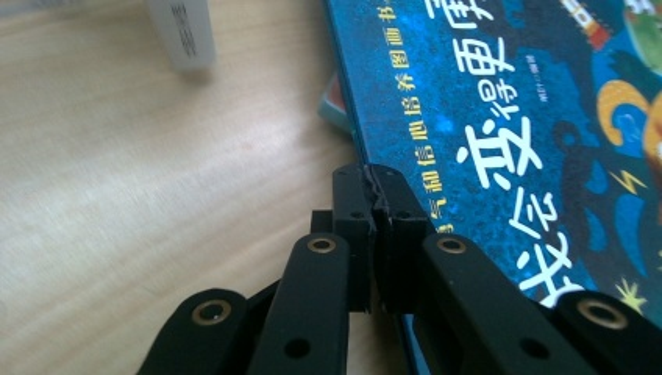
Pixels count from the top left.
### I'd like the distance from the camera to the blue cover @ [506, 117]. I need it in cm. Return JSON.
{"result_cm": 13.4}

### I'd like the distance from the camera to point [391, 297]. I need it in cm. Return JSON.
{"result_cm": 8.3}

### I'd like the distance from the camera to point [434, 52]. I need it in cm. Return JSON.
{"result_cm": 13.2}

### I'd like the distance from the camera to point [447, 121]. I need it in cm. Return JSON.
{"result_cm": 12.3}

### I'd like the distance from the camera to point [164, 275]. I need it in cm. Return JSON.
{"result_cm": 10.9}

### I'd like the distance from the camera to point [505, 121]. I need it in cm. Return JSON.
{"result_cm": 13.4}

